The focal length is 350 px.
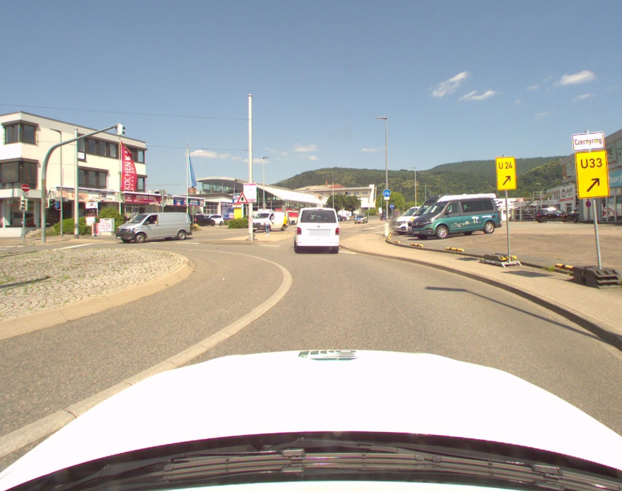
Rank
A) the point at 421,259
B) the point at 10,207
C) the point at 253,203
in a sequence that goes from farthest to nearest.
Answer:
1. the point at 10,207
2. the point at 253,203
3. the point at 421,259

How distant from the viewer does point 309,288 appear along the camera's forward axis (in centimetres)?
746

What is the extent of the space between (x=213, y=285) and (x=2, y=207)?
38.1 meters

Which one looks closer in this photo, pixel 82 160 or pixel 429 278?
pixel 429 278

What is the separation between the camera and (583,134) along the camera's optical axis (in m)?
6.55

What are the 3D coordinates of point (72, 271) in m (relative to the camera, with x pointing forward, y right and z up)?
(8.89, -5.76, -0.61)

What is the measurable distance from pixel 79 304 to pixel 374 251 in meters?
11.2

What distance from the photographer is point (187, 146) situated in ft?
108

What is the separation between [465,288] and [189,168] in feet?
100

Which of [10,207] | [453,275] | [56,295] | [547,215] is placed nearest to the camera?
[56,295]

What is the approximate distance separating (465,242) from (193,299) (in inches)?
480

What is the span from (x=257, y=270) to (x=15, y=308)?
16.6ft

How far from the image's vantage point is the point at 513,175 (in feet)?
31.1

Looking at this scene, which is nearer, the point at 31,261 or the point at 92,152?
the point at 31,261

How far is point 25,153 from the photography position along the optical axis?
33.2 metres

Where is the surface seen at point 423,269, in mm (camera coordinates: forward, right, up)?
(10290, 3276, -676)

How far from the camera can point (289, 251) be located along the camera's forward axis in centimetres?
1625

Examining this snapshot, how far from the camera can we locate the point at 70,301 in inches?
224

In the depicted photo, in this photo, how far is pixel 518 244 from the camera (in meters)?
12.8

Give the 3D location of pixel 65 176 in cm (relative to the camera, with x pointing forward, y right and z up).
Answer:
(3661, -2501, 702)

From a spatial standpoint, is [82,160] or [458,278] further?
[82,160]

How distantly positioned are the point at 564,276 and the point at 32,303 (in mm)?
10070

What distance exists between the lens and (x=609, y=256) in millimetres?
9483
